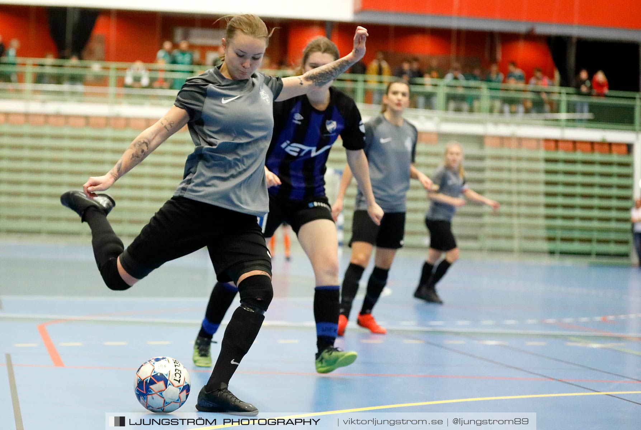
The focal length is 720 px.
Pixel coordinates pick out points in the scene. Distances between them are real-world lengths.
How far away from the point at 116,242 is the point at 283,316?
3193 mm

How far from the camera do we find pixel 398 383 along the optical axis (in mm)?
4027

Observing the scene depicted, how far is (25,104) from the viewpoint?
16.7m

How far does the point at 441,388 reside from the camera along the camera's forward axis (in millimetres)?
3922

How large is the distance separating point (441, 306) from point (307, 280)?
2667mm

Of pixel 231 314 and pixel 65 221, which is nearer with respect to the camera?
pixel 231 314

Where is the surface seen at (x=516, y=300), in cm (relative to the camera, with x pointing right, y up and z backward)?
(243, -105, -895)

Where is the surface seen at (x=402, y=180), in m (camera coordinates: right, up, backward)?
(0.68, 0.29, -5.99)

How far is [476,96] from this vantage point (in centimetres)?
1731

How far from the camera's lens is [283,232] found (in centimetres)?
1573

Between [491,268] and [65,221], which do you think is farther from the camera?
[65,221]

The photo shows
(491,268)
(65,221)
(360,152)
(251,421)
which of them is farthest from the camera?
(65,221)

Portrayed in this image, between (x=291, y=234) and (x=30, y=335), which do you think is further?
(x=291, y=234)

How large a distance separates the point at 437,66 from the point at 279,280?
1297 centimetres

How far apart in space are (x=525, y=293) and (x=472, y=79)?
10.7 m

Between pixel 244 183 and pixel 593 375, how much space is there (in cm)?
259

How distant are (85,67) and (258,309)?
14430 millimetres

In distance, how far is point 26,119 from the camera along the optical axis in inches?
683

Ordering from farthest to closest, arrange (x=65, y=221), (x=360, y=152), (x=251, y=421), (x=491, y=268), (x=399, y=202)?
(x=65, y=221) > (x=491, y=268) > (x=399, y=202) > (x=360, y=152) > (x=251, y=421)

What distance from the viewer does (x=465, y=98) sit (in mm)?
17297

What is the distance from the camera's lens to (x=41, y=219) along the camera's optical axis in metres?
17.5

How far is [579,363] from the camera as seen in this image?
15.9 feet

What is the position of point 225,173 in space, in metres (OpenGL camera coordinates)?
(-0.43, 0.19, -3.25)
